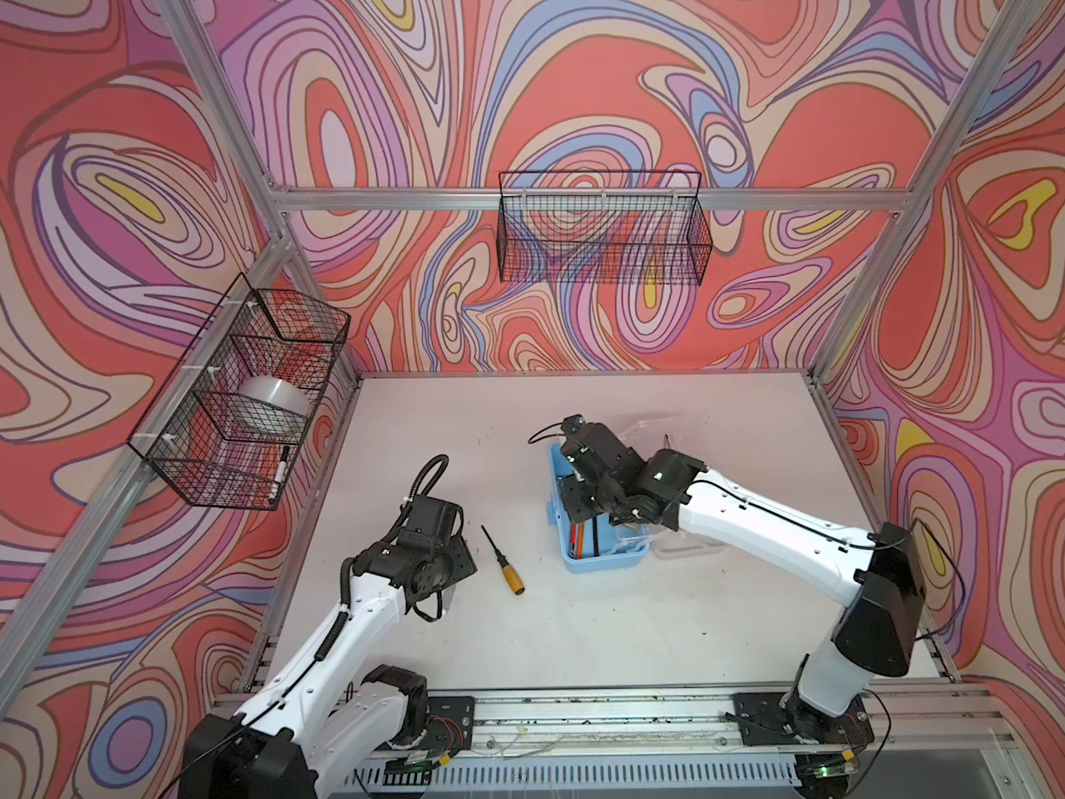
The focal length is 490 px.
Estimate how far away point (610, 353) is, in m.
1.243
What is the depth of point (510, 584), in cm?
87.7
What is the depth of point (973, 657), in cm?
80.7
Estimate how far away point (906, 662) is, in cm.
44.4
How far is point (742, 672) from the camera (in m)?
0.802
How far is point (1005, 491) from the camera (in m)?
0.738
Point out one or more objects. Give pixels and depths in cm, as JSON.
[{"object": "yellow handled screwdriver", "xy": [514, 582], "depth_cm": 88.1}]
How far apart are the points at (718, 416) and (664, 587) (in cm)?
45.3
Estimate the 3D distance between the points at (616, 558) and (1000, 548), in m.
0.590
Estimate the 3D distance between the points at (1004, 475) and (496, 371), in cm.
102.6
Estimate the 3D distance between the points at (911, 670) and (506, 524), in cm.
67.1
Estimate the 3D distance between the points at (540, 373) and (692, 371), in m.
0.399
